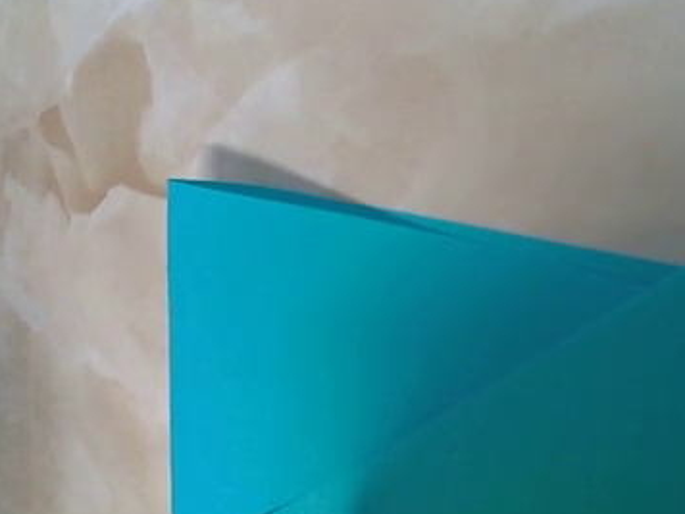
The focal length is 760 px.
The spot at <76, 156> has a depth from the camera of 13.6 cm.
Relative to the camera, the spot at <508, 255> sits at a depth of 7.3 cm.
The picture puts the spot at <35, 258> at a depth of 15.3 cm.
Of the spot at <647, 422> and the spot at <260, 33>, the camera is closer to the spot at <647, 422>.
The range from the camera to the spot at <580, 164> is 6.9 cm.
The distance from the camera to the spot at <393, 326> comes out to 8.4 cm.
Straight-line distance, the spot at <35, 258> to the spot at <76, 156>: 2.9 cm.
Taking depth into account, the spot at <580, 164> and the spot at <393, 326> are 2.7 cm apart.
